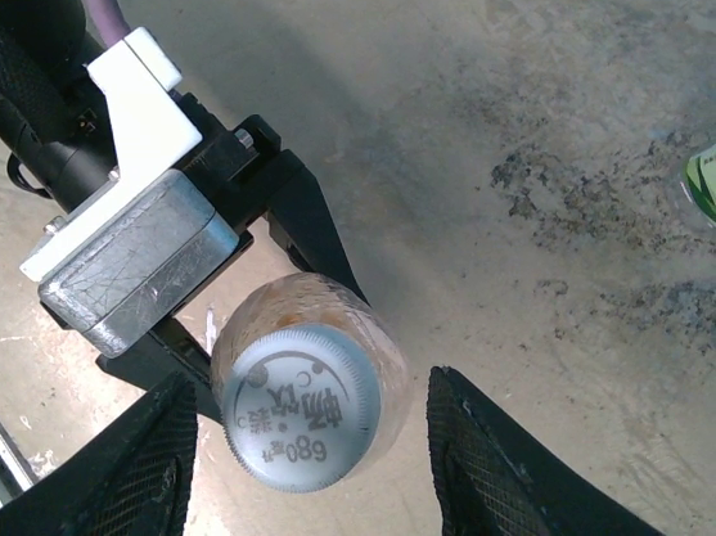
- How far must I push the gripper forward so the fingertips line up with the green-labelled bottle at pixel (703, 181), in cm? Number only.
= 22.7
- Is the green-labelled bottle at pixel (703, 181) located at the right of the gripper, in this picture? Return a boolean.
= true
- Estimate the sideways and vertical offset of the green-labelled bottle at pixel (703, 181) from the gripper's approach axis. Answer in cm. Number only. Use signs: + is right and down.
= (24.9, 5.0)
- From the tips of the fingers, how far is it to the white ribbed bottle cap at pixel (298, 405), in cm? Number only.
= 0.5
